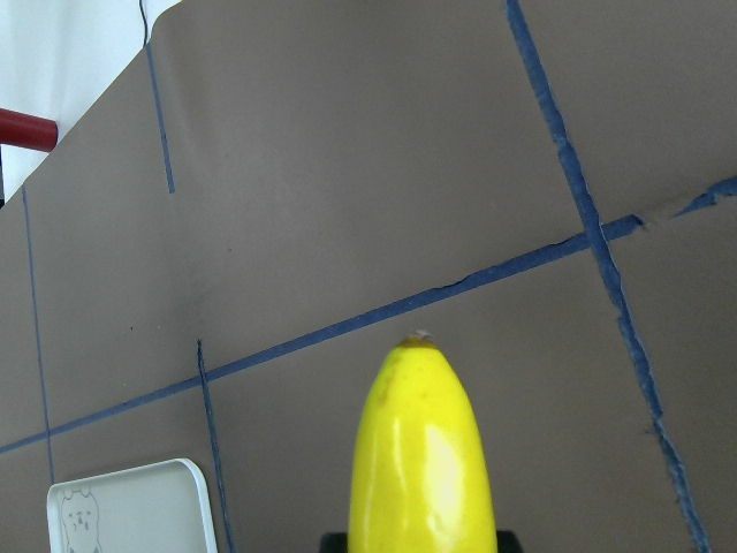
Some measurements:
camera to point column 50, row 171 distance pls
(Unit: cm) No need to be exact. 80 centimetres or so.
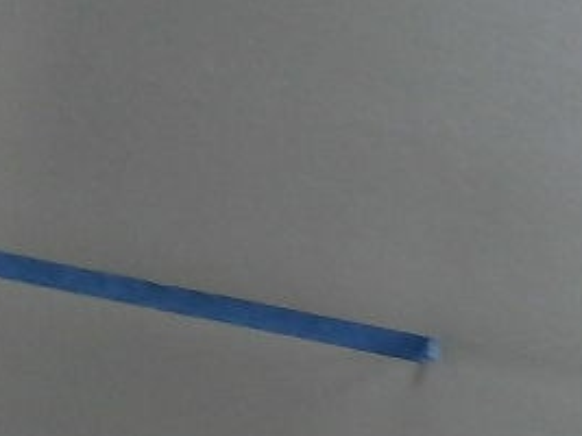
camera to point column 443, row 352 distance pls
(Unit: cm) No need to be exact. 36 centimetres or so.
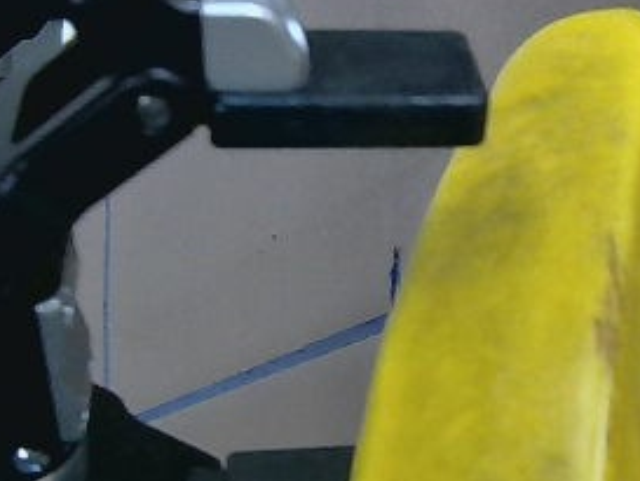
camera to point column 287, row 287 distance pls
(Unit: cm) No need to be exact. 70 centimetres or so.
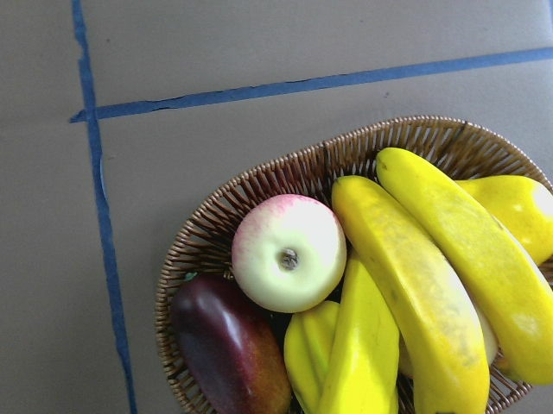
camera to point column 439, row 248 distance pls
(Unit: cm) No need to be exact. 25 centimetres or so.
